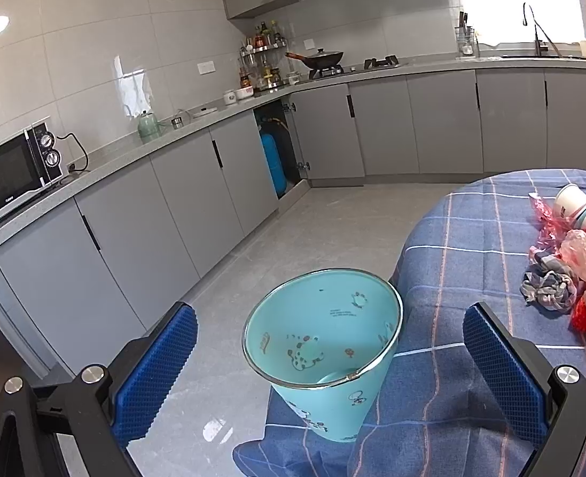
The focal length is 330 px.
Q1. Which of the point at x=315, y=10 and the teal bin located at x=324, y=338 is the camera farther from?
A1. the point at x=315, y=10

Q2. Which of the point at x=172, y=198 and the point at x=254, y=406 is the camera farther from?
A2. the point at x=172, y=198

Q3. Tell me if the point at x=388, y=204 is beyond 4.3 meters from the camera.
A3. no

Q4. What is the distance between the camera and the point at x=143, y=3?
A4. 1.61 meters

